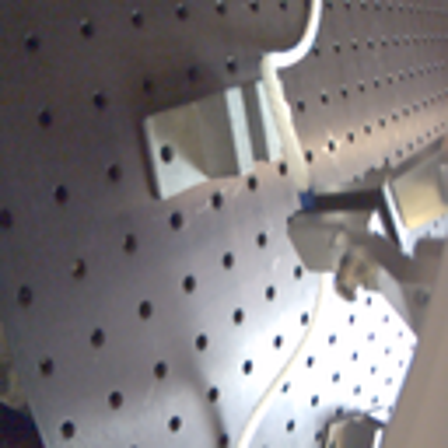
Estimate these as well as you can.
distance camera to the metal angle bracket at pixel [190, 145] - 17 centimeters.
